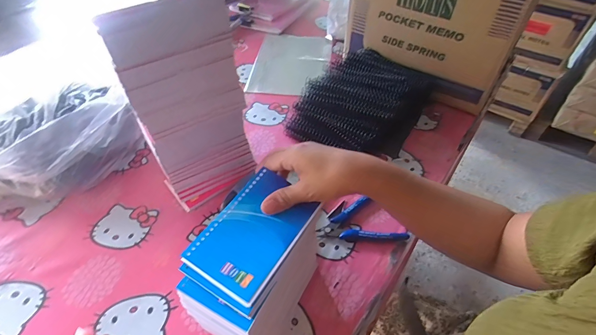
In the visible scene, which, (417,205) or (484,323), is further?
(417,205)

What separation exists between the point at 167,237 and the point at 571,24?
1.89 meters

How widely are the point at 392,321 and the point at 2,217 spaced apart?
611 millimetres

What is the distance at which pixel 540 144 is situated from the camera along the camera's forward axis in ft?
5.86

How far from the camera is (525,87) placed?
1.70 m

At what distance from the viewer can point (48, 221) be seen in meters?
0.48

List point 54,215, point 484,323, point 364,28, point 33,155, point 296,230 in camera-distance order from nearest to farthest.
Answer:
point 484,323, point 296,230, point 33,155, point 54,215, point 364,28

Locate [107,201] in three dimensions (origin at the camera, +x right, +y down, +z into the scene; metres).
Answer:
(-0.293, 0.052, 0.505)

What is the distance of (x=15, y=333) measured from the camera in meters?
0.38

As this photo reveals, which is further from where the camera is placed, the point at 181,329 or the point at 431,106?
the point at 431,106

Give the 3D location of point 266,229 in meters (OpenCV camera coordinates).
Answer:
(-0.032, 0.064, 0.336)

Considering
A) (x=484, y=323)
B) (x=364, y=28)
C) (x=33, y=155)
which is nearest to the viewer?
(x=484, y=323)

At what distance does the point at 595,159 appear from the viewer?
171.6 cm

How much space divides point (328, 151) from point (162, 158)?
0.807ft

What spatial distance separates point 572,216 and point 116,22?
42.2cm

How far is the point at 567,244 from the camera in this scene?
0.24m

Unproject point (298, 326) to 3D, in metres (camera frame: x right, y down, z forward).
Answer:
(0.001, 0.184, 0.382)

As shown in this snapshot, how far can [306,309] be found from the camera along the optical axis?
395 mm

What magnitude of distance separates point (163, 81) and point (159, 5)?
8.5cm

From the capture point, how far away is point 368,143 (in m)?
0.54

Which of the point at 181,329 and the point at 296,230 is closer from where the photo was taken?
the point at 296,230

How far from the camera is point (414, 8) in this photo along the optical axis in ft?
1.95

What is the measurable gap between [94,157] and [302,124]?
332mm
